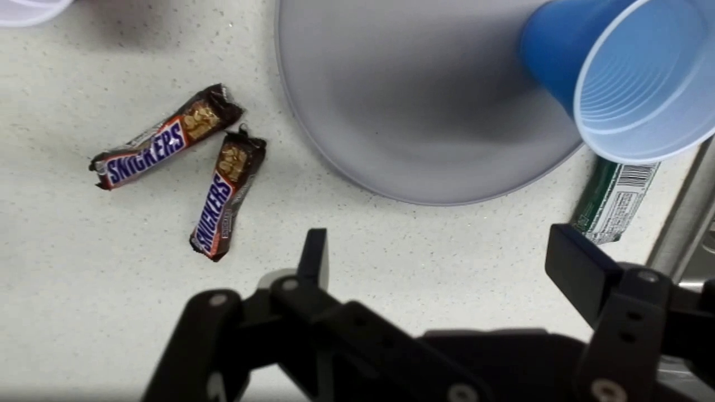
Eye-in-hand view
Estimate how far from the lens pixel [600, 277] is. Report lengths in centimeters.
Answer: About 12.2 cm.
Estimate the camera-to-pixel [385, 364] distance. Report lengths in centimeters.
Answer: About 7.7 cm.
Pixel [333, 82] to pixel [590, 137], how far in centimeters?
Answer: About 18.4 cm.
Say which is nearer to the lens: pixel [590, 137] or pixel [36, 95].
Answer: Pixel [590, 137].
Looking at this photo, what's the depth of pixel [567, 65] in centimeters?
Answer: About 21.6 cm.
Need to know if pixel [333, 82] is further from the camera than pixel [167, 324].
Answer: No.
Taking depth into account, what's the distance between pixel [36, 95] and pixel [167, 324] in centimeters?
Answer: About 25.8 cm.
